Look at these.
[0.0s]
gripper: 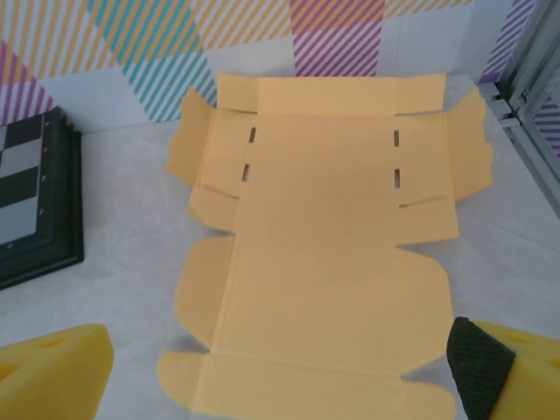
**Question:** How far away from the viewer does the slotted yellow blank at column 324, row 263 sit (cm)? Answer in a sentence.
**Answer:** Relative to the camera, the slotted yellow blank at column 324, row 263 sits at a depth of 28.8cm.

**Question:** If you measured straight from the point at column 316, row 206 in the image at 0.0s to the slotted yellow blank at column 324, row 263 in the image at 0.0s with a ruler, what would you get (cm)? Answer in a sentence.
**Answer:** The segment joining the point at column 316, row 206 in the image at 0.0s and the slotted yellow blank at column 324, row 263 in the image at 0.0s has a length of 5.7cm.

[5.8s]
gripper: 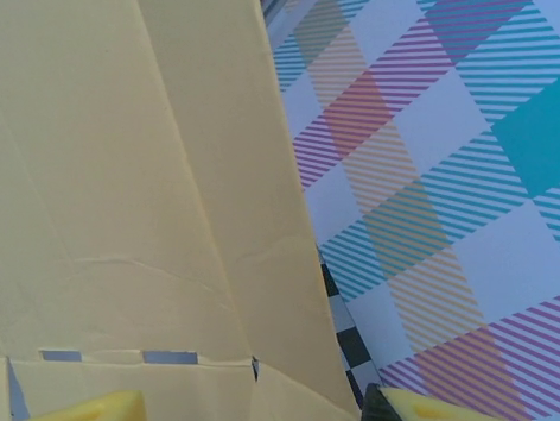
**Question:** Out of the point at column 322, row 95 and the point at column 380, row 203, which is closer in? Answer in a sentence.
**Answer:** Between the point at column 322, row 95 and the point at column 380, row 203, the lens is nearest to the point at column 380, row 203.

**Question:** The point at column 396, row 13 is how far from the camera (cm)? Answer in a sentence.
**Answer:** The range from the camera to the point at column 396, row 13 is 60.1cm.

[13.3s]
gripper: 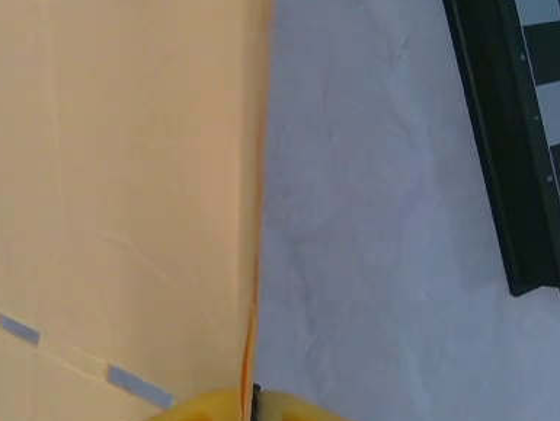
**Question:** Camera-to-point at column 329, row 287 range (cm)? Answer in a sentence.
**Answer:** The range from the camera to the point at column 329, row 287 is 34.3cm.

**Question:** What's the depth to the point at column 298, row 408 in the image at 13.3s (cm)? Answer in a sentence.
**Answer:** The range from the camera to the point at column 298, row 408 in the image at 13.3s is 8.3cm.

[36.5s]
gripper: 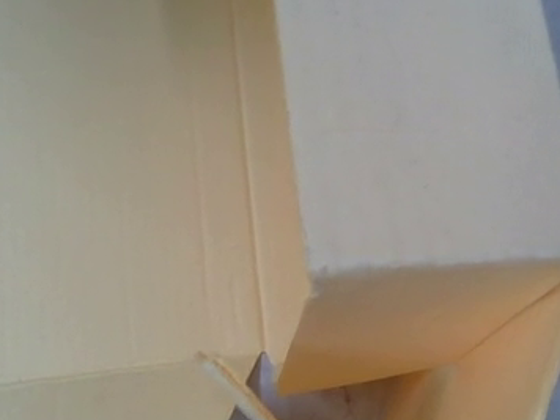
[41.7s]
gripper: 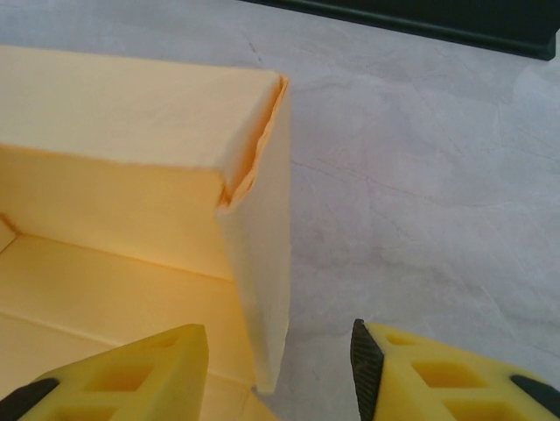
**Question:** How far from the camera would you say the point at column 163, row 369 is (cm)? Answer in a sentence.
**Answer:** The camera depth at the point at column 163, row 369 is 6.6cm.

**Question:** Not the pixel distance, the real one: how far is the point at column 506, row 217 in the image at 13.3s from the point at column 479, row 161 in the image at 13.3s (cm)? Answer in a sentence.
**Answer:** The segment joining the point at column 506, row 217 in the image at 13.3s and the point at column 479, row 161 in the image at 13.3s has a length of 4.3cm.

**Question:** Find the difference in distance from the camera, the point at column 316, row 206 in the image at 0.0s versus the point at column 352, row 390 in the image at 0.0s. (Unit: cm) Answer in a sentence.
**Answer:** The difference in camera distance, the point at column 316, row 206 in the image at 0.0s minus the point at column 352, row 390 in the image at 0.0s, is 8.2cm.

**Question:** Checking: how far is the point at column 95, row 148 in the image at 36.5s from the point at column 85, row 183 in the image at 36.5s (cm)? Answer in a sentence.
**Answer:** Measured point to point, the point at column 95, row 148 in the image at 36.5s and the point at column 85, row 183 in the image at 36.5s are 1.1cm apart.

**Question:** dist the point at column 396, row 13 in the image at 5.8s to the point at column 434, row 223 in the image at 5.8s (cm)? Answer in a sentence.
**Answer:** A string stretched from the point at column 396, row 13 in the image at 5.8s to the point at column 434, row 223 in the image at 5.8s would measure 27.3cm.

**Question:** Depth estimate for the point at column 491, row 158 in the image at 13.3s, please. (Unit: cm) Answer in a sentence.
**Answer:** The point at column 491, row 158 in the image at 13.3s lies at roughly 40.2cm from the camera.

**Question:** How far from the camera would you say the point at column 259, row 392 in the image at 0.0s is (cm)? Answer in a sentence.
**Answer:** The camera is separated from the point at column 259, row 392 in the image at 0.0s by 24.3cm.

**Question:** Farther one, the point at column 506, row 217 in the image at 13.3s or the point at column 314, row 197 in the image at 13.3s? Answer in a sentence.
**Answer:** Seen from the camera, of the point at column 506, row 217 in the image at 13.3s and the point at column 314, row 197 in the image at 13.3s the further one is the point at column 506, row 217 in the image at 13.3s.

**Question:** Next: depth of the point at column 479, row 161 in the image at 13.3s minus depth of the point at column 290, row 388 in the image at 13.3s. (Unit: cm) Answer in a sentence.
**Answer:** Behind the point at column 290, row 388 in the image at 13.3s, at a greater camera distance, sits the point at column 479, row 161 in the image at 13.3s, by 7.9cm.

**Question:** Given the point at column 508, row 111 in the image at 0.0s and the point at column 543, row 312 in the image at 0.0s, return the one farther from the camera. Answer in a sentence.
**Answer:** Of the pair the point at column 508, row 111 in the image at 0.0s and the point at column 543, row 312 in the image at 0.0s, the one farther out is the point at column 508, row 111 in the image at 0.0s.

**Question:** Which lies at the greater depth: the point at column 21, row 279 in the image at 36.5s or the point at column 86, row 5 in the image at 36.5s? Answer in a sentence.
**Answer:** Seen from the camera, of the point at column 21, row 279 in the image at 36.5s and the point at column 86, row 5 in the image at 36.5s the further one is the point at column 86, row 5 in the image at 36.5s.

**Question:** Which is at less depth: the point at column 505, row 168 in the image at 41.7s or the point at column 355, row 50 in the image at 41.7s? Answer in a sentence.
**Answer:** Comparing the point at column 505, row 168 in the image at 41.7s and the point at column 355, row 50 in the image at 41.7s, the smaller distance from the camera belongs to the point at column 505, row 168 in the image at 41.7s.

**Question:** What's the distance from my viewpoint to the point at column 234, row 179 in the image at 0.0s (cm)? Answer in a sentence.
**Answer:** The z-distance from the camera to the point at column 234, row 179 in the image at 0.0s is 34.3cm.

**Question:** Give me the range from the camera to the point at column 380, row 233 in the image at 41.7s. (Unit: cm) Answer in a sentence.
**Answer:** The distance from the camera to the point at column 380, row 233 in the image at 41.7s comes out to 17.7cm.

